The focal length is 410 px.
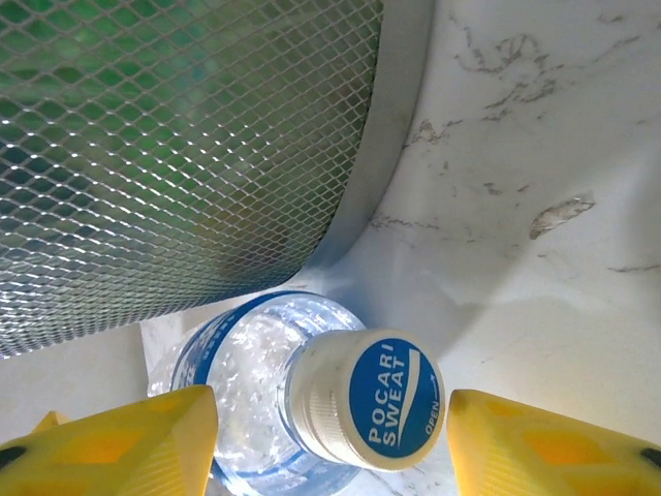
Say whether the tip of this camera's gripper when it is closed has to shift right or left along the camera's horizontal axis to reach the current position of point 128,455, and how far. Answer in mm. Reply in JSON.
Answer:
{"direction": "left", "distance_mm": 32}

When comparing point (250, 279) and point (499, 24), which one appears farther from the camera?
point (250, 279)

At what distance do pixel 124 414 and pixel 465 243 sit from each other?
8.6 centimetres

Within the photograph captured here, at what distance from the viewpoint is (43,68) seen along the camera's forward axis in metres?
0.065

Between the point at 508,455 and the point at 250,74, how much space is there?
0.084 meters

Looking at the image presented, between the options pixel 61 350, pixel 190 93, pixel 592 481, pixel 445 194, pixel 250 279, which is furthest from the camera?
pixel 61 350

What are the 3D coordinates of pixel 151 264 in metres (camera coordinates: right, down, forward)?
(-0.045, 0.003, 0.101)

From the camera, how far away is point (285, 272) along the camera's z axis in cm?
14.1

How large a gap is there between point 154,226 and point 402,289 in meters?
0.075

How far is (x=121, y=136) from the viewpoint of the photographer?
0.075m

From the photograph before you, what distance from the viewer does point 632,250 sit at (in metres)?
0.075

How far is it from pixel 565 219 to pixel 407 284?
2.04 inches

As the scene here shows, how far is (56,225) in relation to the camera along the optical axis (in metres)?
0.079

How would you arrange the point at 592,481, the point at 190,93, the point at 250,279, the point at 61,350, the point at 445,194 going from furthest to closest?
the point at 61,350
the point at 250,279
the point at 445,194
the point at 190,93
the point at 592,481

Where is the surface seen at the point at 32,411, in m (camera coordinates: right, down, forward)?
(-0.461, 0.248, 0.623)

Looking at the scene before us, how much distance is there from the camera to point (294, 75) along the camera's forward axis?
89mm

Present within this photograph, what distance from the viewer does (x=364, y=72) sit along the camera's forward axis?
0.322 ft

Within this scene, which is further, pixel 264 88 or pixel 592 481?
pixel 264 88

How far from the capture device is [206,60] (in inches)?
3.05

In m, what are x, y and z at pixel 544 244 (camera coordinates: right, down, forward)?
(0.047, -0.002, 0.088)

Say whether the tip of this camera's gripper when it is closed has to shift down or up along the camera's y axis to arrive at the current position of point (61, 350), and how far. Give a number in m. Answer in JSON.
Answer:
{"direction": "down", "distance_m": 0.125}

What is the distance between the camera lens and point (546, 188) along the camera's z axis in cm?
8.6

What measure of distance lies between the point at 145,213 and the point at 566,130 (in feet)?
0.294

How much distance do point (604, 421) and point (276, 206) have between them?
8.8 centimetres

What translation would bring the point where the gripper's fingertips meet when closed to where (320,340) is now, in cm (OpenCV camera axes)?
(-0.3, -1.3, 1.3)

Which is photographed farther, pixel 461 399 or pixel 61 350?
pixel 61 350

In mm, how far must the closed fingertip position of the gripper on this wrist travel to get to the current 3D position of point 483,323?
44
